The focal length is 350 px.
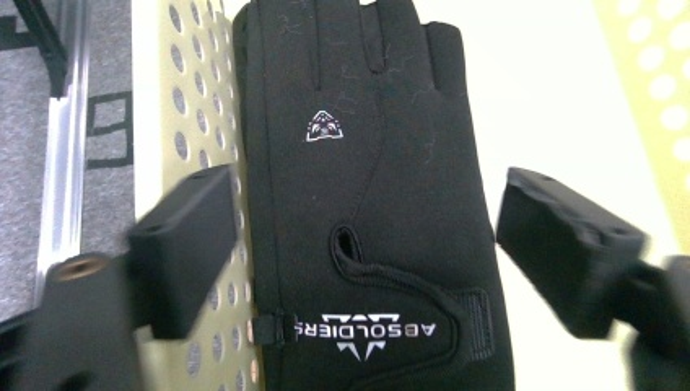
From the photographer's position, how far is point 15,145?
901mm

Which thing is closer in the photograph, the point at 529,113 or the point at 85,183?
the point at 529,113

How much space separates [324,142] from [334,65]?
36 mm

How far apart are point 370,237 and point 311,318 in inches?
1.44

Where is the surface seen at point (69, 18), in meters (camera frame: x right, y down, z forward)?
(-0.759, -0.486, 0.963)

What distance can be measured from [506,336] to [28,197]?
1.126 meters

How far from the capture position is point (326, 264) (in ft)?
0.429

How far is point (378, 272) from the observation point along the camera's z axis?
5.04 inches

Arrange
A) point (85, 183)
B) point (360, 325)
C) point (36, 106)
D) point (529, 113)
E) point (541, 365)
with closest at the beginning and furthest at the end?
point (360, 325) < point (541, 365) < point (529, 113) < point (85, 183) < point (36, 106)

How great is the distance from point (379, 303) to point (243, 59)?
0.124 m

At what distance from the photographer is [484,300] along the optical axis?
0.130 meters

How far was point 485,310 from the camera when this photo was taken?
5.10 inches

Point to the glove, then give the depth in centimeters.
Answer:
[375,163], 13.7 centimeters

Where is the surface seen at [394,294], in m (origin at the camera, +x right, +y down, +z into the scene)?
(0.018, 0.035, 0.127)

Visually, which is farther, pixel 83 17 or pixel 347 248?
pixel 83 17

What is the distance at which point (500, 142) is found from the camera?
17.5cm

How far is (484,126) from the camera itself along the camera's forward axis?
177mm

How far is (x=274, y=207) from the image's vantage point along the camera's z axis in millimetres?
140
